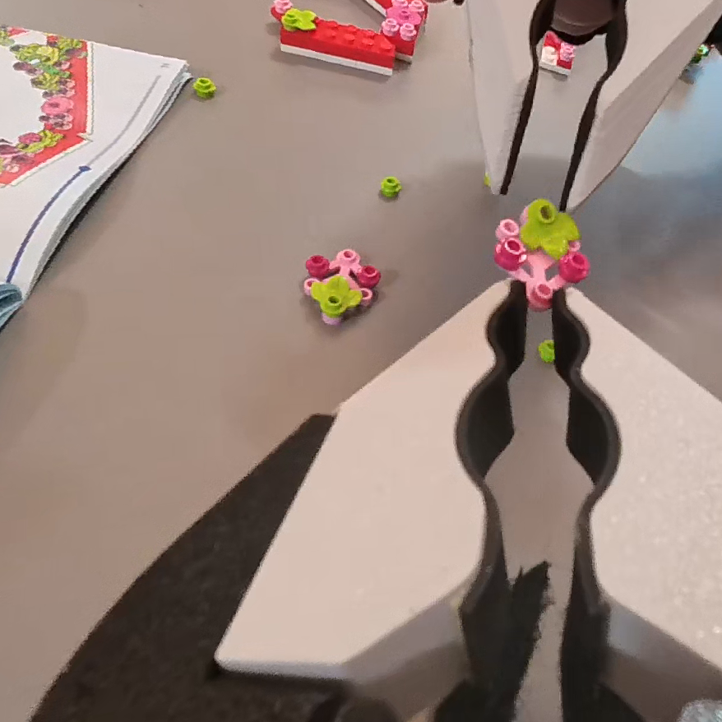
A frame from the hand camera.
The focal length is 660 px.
Question: Tell me the distance from the viewpoint to the spot at (x=624, y=492).
Answer: Somewhere near 3.0 inches.

Question: For the log: distance between the spot at (x=624, y=492) and the spot at (x=615, y=557)?
Answer: Around 0.4 inches, point to point.

Question: How far is it from the spot at (x=709, y=414) over to the spot at (x=32, y=624)?
Answer: Roughly 5.7 inches in a straight line.

